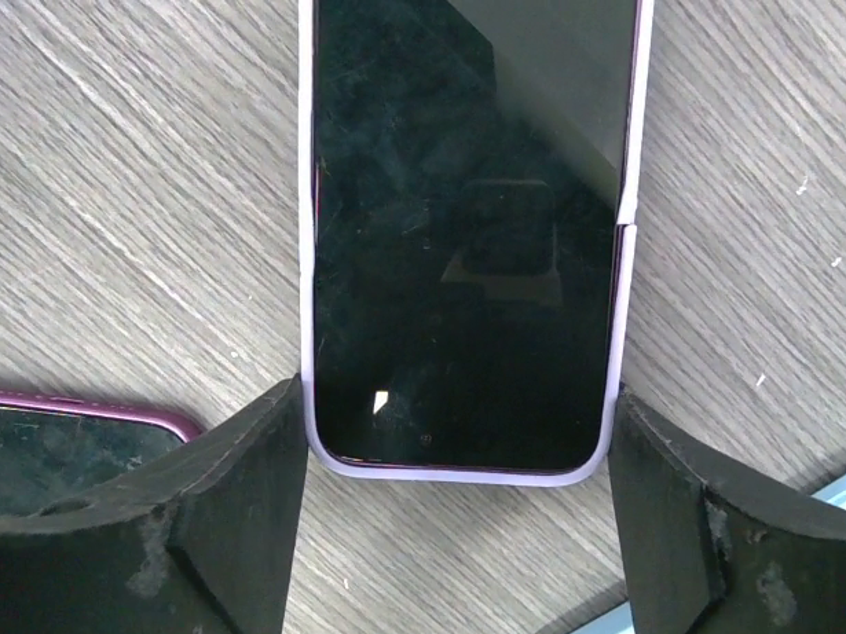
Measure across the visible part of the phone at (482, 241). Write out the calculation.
True size ≈ 7.4 cm
Edge pixels: (301, 240), (635, 243)
Size in the image = √((635 − 301)² + (243 − 240)²) = 334 px
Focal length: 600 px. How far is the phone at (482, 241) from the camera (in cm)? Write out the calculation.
Depth = focal length × true size ÷ size in the image = 600 × 7.4 ÷ 334 = 13.3 cm
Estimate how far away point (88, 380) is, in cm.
15.2
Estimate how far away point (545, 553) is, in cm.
16.3
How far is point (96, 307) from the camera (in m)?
0.148
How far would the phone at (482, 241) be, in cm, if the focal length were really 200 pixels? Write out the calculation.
Depth = focal length × true size ÷ size in the image = 200 × 7.4 ÷ 334 = 4.4 cm
